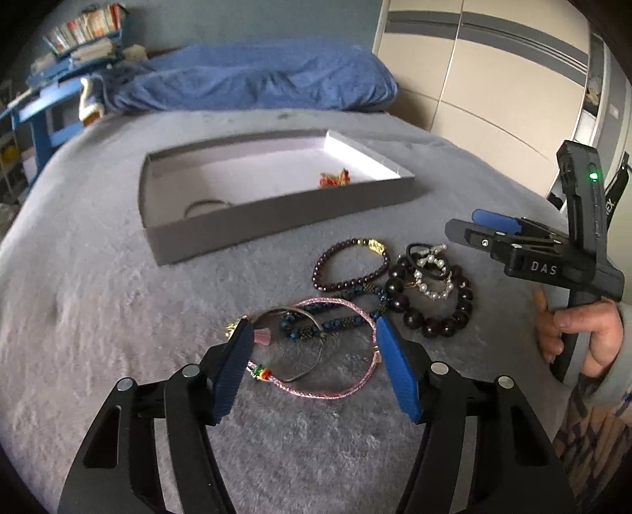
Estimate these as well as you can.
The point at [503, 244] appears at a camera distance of 130 millimetres.
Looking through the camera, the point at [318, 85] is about 828 millimetres away.
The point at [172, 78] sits 604 millimetres from the camera.
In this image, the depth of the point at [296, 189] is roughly 265 millimetres.
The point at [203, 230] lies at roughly 157 millimetres from the camera.
